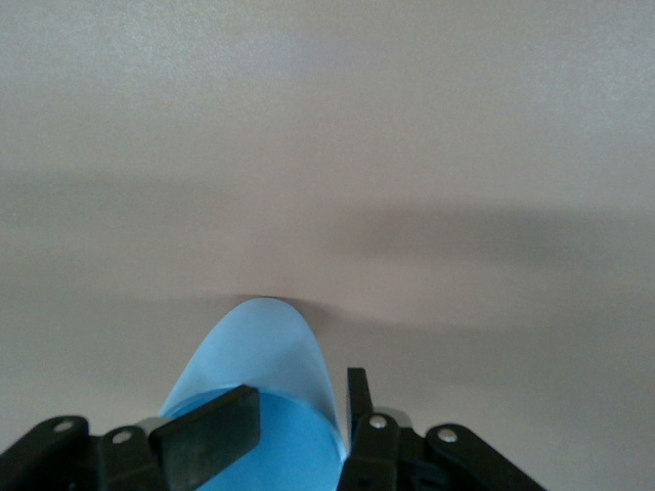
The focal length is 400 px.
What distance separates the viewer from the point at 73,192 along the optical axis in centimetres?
23.1

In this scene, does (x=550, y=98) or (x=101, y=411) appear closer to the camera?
(x=550, y=98)

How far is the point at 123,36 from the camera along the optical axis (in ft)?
0.674

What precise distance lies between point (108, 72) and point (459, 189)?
201 millimetres

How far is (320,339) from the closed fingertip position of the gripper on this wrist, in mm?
86

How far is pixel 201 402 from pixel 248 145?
13.5 cm

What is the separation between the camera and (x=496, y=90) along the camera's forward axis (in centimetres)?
20.4

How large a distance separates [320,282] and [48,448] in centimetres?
15.8

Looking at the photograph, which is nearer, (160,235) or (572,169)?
(572,169)

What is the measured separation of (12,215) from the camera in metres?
0.237

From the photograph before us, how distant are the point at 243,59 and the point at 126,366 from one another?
208 mm

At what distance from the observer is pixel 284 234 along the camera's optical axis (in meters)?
0.232

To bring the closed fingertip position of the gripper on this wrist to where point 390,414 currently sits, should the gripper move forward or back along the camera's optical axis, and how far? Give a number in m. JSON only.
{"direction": "back", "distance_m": 0.038}

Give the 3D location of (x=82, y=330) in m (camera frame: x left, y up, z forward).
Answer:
(0.162, -0.055, 0.257)

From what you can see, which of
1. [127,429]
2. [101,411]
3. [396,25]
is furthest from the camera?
[101,411]

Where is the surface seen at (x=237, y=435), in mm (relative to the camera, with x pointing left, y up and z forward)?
(31, -63, 132)

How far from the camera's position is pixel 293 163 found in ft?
0.721

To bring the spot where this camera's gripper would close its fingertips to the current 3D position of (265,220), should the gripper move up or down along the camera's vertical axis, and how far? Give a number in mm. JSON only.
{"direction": "up", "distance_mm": 75}

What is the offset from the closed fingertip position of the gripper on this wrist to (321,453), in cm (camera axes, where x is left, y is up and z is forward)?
(-0.7, -2.7, 0.1)

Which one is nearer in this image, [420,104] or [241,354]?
[241,354]

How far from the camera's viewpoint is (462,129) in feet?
0.690

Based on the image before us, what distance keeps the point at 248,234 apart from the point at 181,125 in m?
0.070

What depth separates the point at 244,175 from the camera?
0.223 m

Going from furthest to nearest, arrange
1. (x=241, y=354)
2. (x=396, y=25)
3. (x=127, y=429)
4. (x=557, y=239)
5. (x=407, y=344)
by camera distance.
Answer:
(x=407, y=344) > (x=557, y=239) > (x=396, y=25) > (x=241, y=354) > (x=127, y=429)

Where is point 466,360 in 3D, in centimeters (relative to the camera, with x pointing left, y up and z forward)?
(-8.6, -7.2, 24.9)

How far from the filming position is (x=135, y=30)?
0.204 meters

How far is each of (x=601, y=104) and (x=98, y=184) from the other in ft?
0.915
